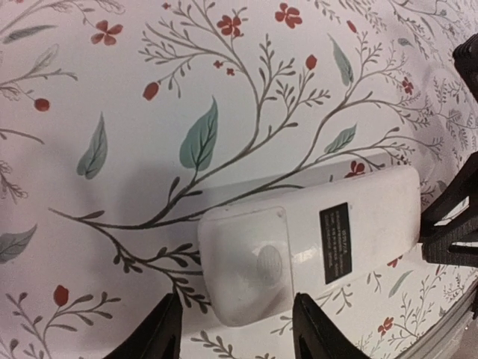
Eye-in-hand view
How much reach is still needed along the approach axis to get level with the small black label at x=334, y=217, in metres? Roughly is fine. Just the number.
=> 0.03
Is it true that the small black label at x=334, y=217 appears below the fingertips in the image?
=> no
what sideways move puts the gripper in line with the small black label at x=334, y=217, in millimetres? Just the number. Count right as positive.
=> 43
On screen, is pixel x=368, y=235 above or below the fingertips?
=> above
